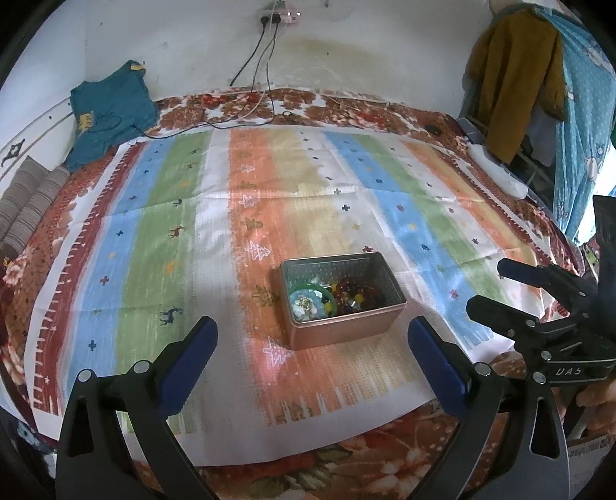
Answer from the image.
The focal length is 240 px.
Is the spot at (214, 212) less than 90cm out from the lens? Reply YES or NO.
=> YES
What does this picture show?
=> It shows a gripper's view of an open box of small trinkets on a colourful striped cloth in a room.
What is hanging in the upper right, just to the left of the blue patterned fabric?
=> It is a brown garment with long sleeves.
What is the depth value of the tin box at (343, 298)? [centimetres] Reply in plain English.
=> The camera is separated from the tin box at (343, 298) by 33.5cm.
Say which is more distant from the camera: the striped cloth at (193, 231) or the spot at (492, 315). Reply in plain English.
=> Depth comparison of the striped cloth at (193, 231) and the spot at (492, 315): the farther is the striped cloth at (193, 231).
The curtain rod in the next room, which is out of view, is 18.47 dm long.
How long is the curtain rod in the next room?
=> The curtain rod in the next room is 18.47 dm long.
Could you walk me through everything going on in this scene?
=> A cloth with colourful stripes and small printed motifs is spread over a floral cover, with an open metallic box of small shiny items resting on it. Black gripper fingers reach in from the bottom, and another black gripper is visible at the right. Behind them are a pale wall with plugged-in cables, a teal cloth on the left and hanging clothes on the right.
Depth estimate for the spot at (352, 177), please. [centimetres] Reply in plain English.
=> In camera coordinates, the spot at (352, 177) has a depth of 56.5cm.
